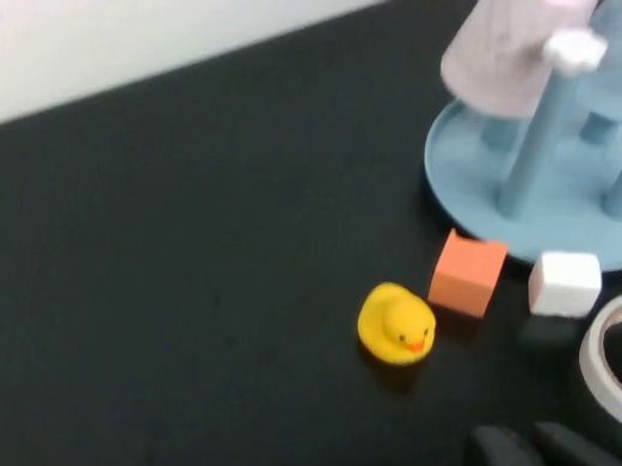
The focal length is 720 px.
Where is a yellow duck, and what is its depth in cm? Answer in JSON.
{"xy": [395, 323], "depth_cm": 44.4}
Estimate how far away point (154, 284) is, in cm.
51.0
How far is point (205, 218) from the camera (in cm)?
54.9
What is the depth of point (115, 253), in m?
0.53
